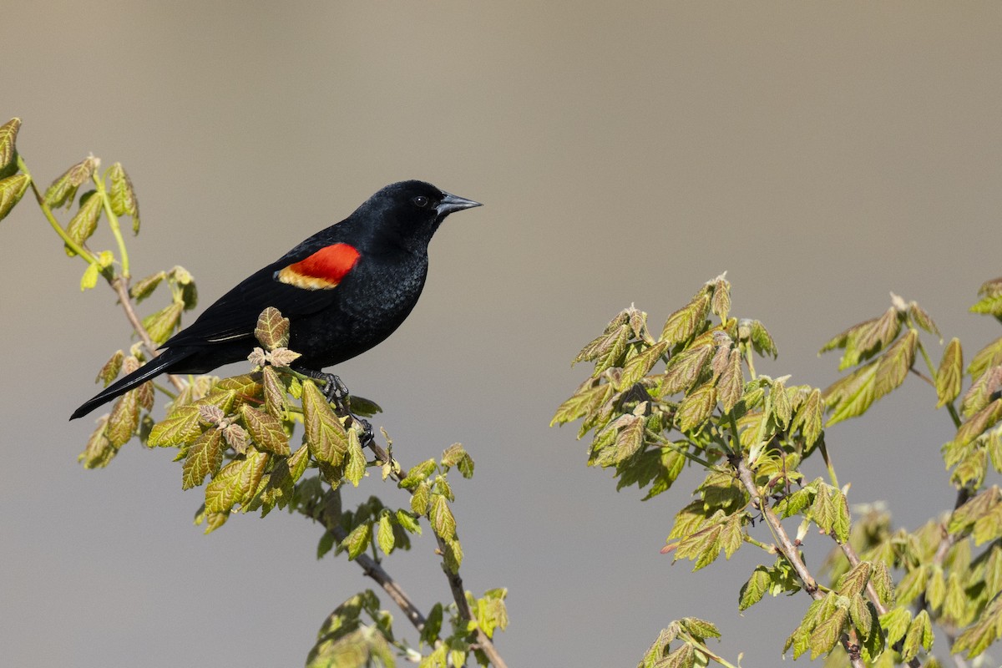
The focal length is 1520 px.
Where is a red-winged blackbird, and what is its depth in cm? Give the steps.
Pixel: (320, 290)
Edge pixels: (70, 418), (479, 205)
Apparent size = √((479 − 70)² + (418 − 205)²) = 461 px
True size ≈ 21.5 cm
Depth = focal length × true size ÷ apparent size = 1520 × 21.5 ÷ 461 = 70.9 cm
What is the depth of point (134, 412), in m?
0.599
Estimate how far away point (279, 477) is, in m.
0.506
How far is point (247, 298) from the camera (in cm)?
69.6
